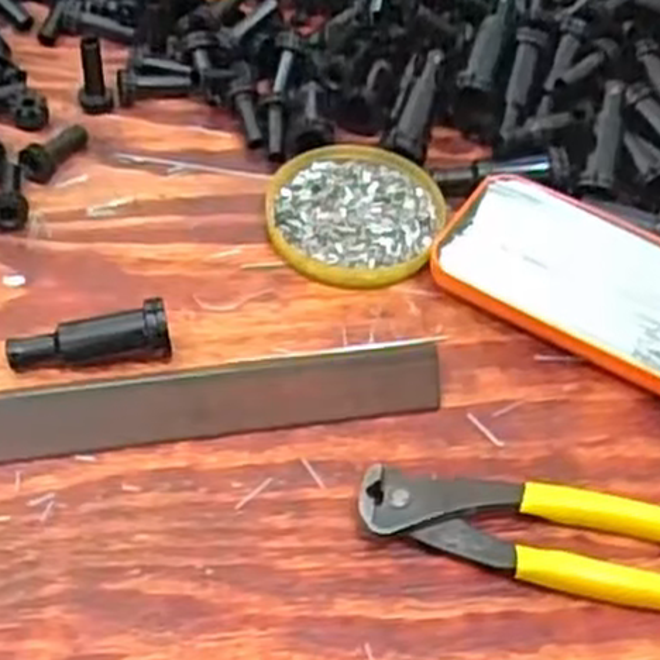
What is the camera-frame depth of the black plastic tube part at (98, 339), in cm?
43.3
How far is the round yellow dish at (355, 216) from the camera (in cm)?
50.0
